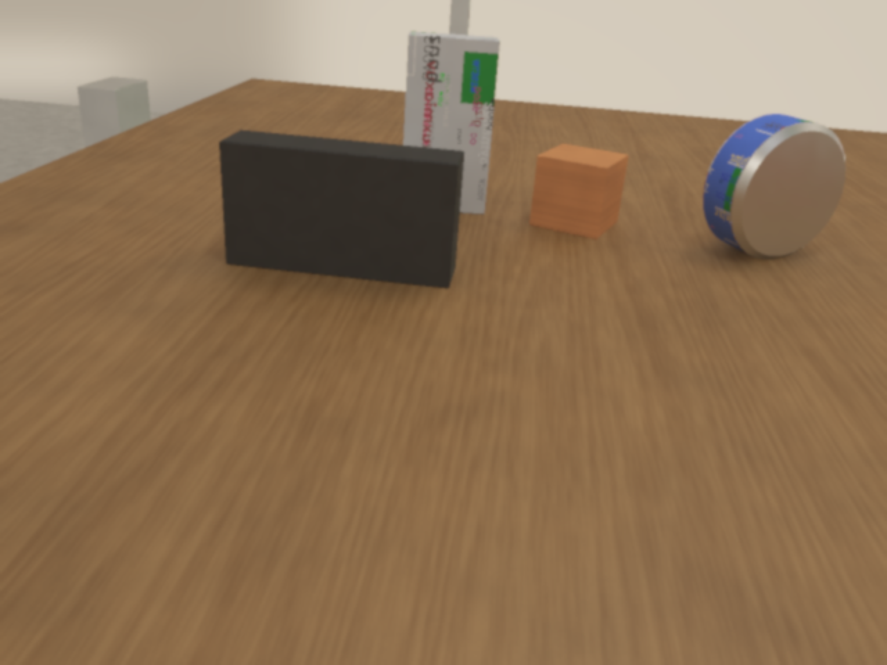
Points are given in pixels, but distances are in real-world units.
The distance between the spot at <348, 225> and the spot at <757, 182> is 239mm.
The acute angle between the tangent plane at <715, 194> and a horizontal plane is 86°.
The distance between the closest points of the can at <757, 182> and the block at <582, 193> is 55mm.
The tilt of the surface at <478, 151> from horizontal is 90°.
